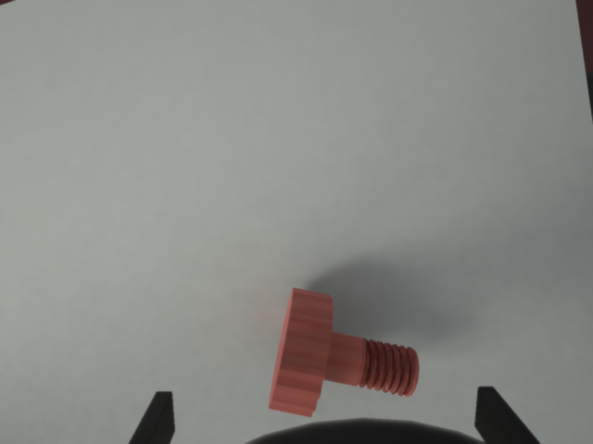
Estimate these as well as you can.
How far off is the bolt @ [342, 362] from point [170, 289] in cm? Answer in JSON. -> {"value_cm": 8.5}
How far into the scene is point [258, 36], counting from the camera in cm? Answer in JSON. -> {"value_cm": 16.4}
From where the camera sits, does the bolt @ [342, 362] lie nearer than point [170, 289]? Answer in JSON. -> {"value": true}
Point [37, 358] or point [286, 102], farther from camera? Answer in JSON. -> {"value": "point [37, 358]"}
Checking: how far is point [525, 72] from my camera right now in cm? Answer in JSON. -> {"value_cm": 16.4}
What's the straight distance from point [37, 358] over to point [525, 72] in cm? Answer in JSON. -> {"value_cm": 25.5}
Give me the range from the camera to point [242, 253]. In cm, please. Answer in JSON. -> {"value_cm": 18.2}
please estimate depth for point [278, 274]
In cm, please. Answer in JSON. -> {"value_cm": 18.3}
